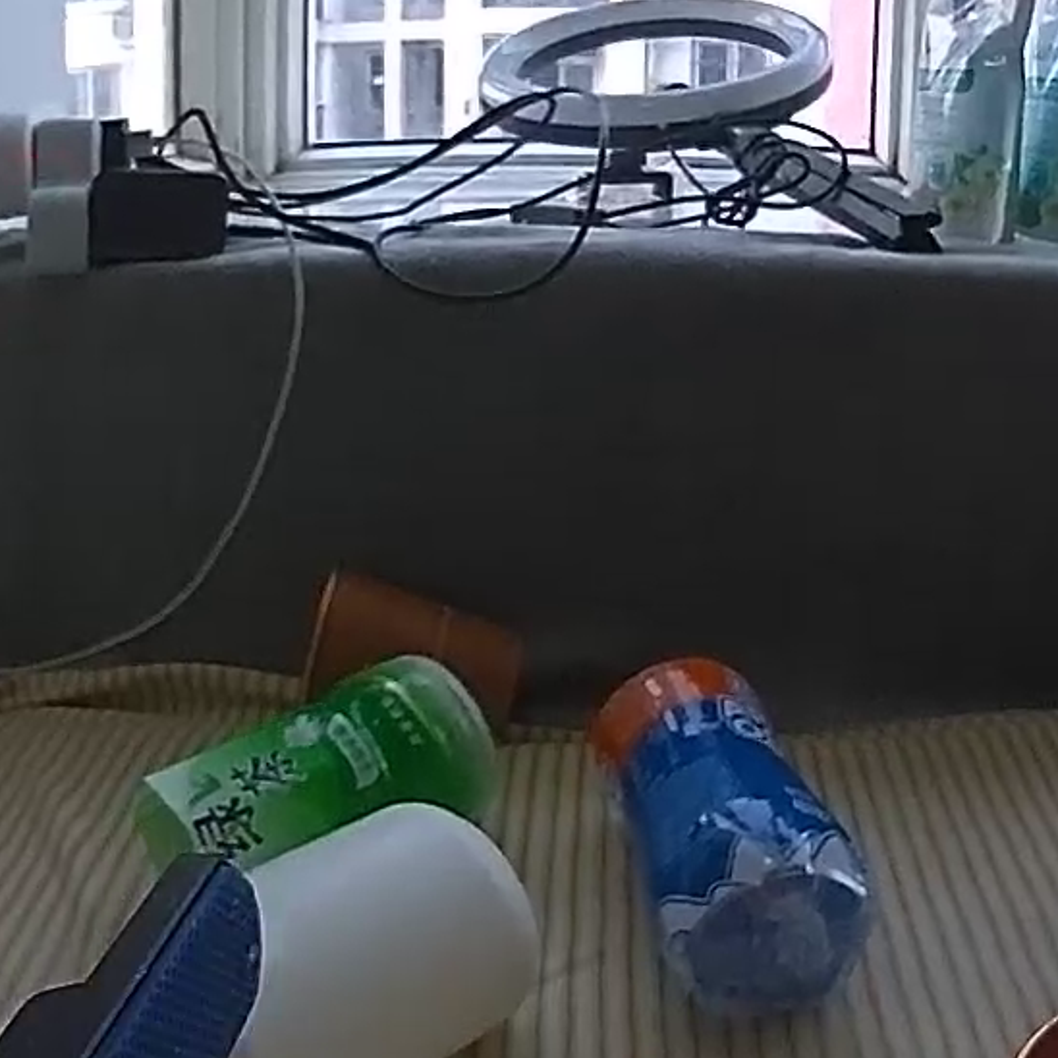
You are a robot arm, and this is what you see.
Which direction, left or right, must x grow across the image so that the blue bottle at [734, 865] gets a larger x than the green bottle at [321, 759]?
right
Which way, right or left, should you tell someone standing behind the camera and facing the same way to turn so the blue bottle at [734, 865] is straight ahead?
right
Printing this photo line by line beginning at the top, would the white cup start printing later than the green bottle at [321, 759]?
yes
